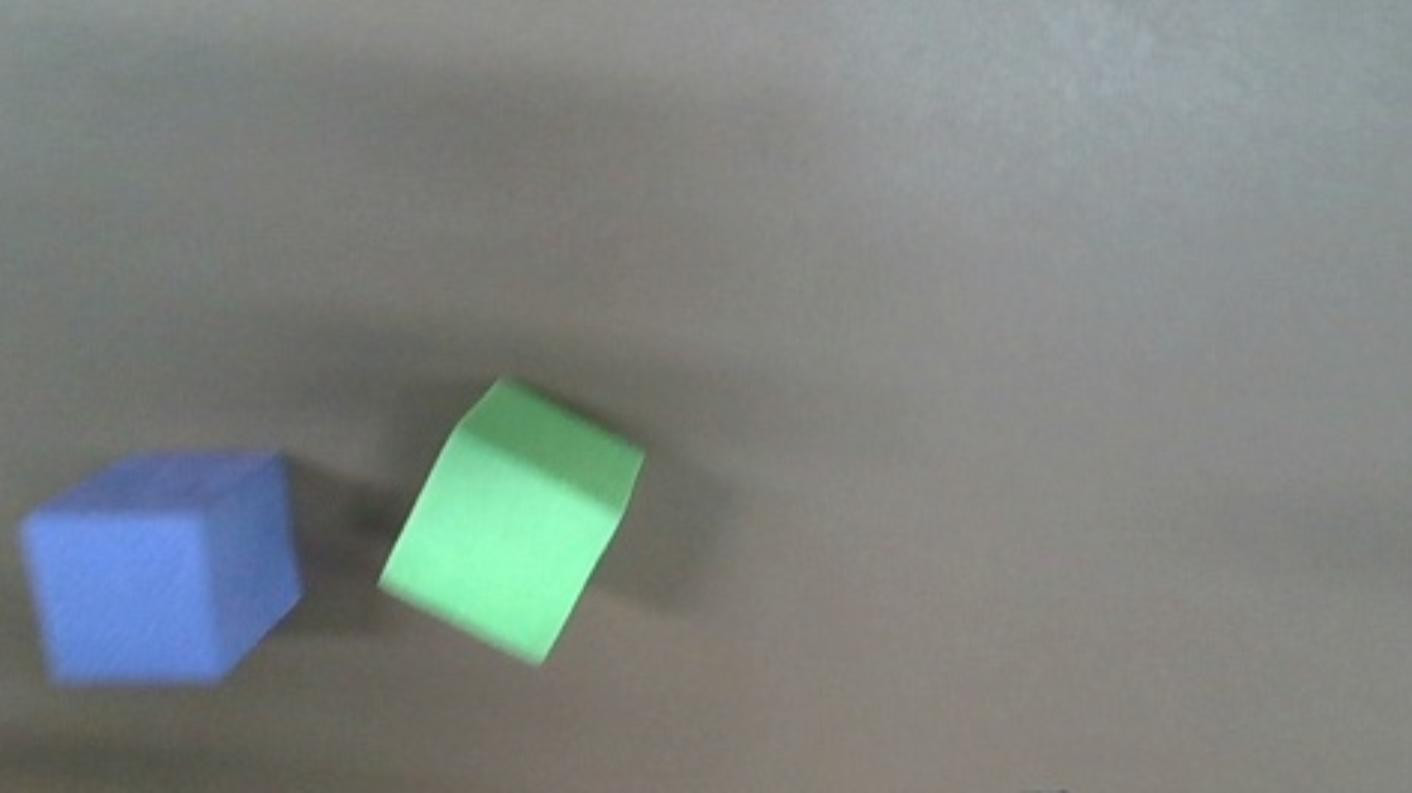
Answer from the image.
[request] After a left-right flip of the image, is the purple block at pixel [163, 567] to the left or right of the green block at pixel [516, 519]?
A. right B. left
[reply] A.
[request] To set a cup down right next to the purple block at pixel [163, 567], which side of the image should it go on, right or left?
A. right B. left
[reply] B.
